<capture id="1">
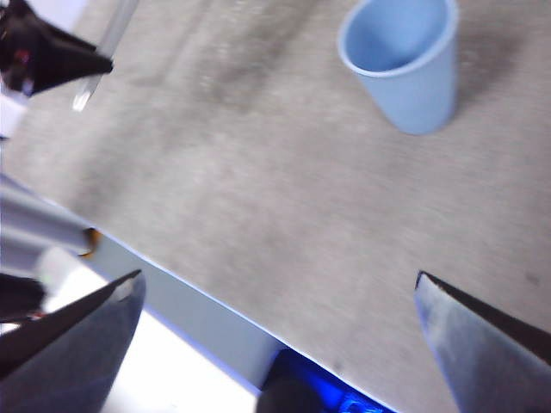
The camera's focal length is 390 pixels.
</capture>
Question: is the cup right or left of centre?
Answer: Right

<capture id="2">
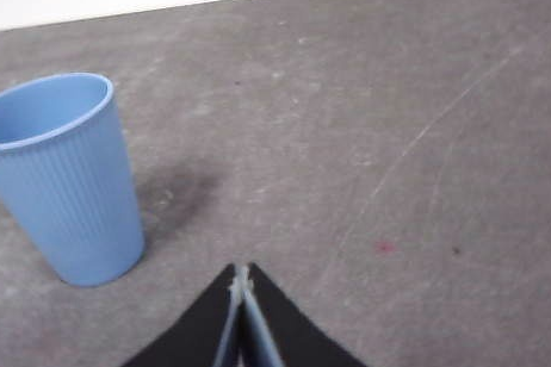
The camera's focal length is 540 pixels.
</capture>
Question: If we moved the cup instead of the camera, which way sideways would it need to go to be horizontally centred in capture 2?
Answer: Right

